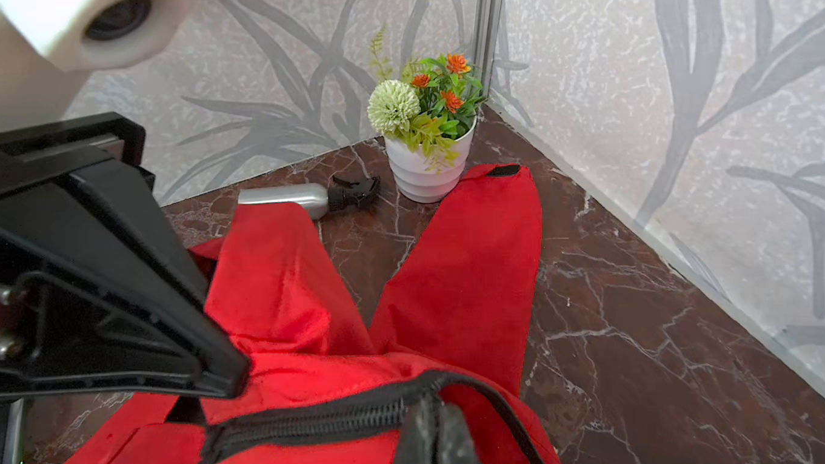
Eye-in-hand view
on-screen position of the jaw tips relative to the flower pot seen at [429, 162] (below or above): below
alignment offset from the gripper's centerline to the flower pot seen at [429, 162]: 0.006 m to the right, 0.118 m down
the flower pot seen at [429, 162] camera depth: 0.520 m
